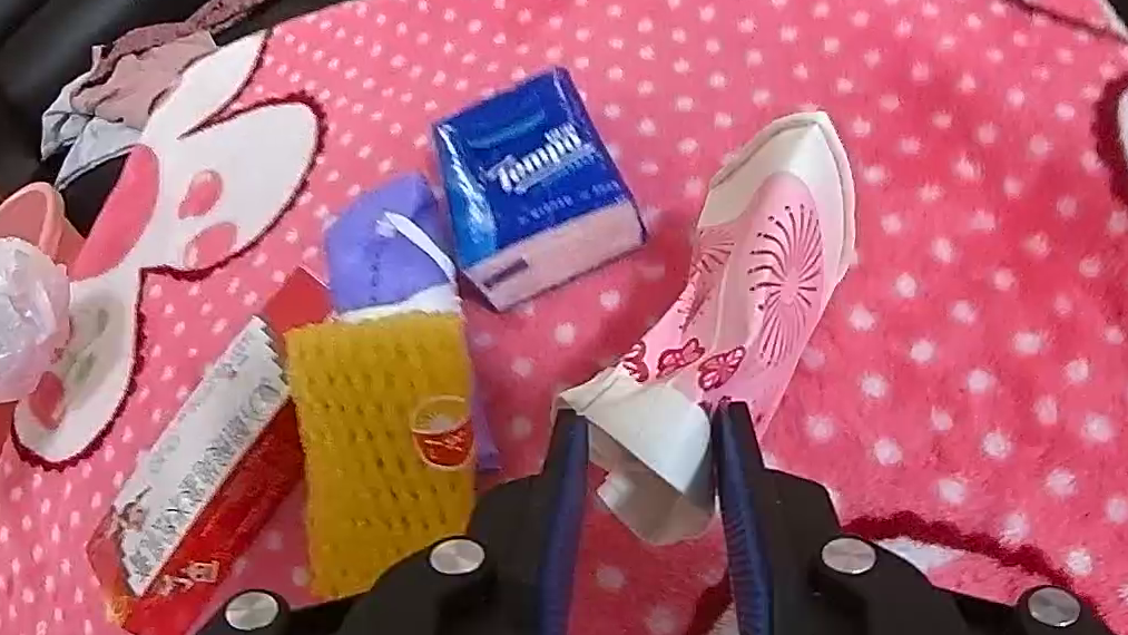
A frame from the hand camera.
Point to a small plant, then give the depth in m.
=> I don't see any small plant in this image.
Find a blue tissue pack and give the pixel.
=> (537, 185)
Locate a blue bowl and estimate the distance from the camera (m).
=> No blue bowl in view, so I can't say.
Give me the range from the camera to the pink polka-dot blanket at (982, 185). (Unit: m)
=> 0.192 metres
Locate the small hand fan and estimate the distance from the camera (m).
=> I'd need a view that shows the small hand fan, and this one doesn't.
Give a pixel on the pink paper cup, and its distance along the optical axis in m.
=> (748, 296), 0.127 metres
